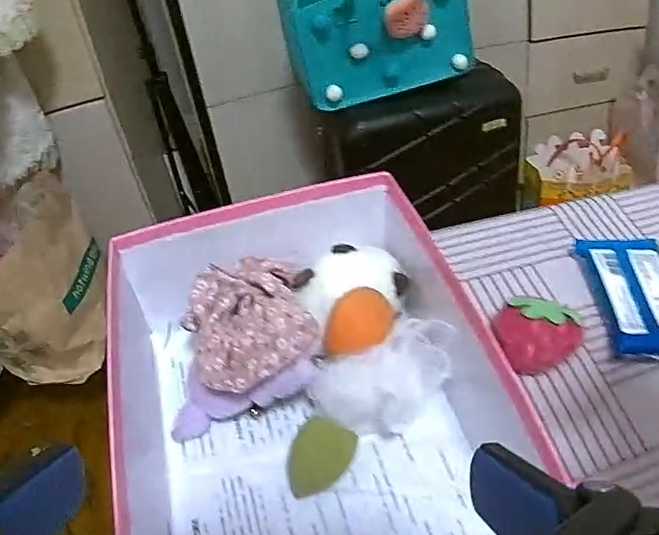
Which object, the surface at [71, 239] or the surface at [572, 178], has more distance to the camera?
a. the surface at [71, 239] b. the surface at [572, 178]
=> b. the surface at [572, 178]
Say the depth of the surface at [540, 117].
a. 1330 millimeters b. 783 millimeters c. 2260 millimeters d. 3840 millimeters
=> a. 1330 millimeters
how far between the surface at [71, 239] and the surface at [572, 178]
a. 1951 millimeters b. 1085 millimeters
=> b. 1085 millimeters
